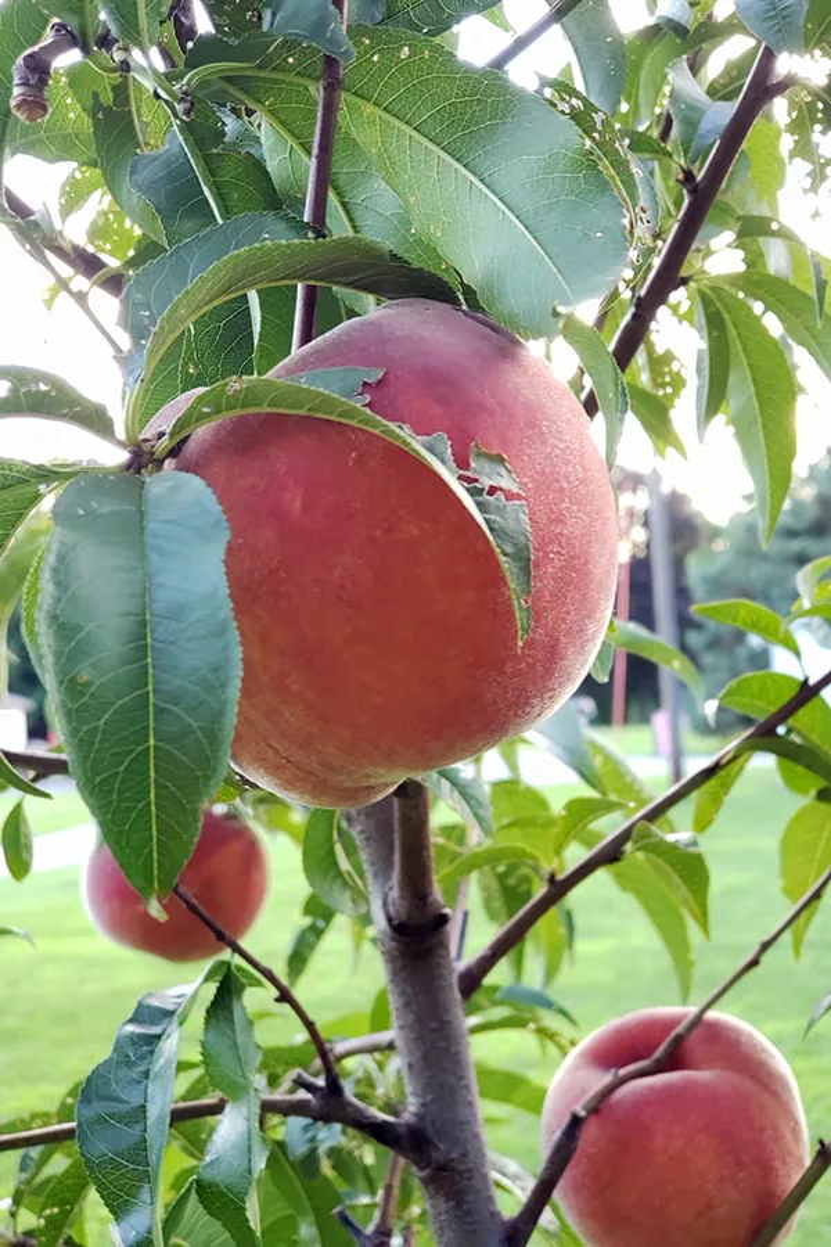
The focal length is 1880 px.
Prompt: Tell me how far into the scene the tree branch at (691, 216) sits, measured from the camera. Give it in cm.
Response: 40.8 cm

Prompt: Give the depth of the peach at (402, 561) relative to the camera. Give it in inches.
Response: 11.3 in

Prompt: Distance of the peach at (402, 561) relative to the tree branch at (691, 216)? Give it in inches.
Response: 6.2 in

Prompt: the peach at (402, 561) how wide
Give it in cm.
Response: 7.2 cm

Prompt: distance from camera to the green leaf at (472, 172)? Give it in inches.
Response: 12.4 in

